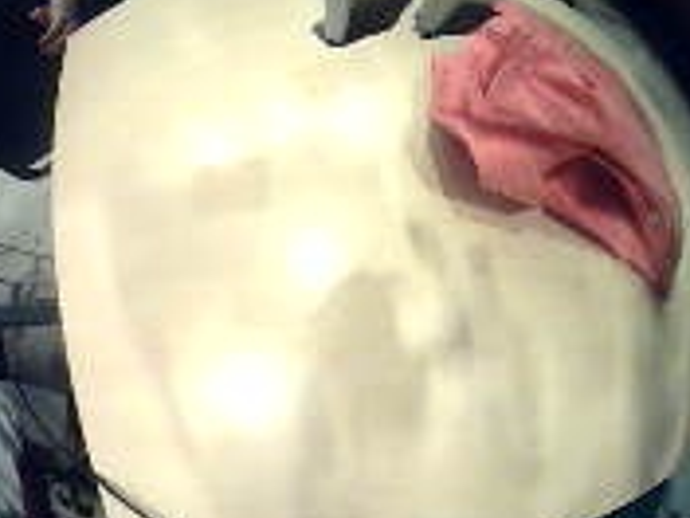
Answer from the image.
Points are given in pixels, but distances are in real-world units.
dist the spot at pixel (25,492) to the spot at pixel (252,402): 0.919 metres
the spot at pixel (252,402) range from camera: 0.204 metres
camera-to-spot at pixel (437,343) distance: 0.221 metres
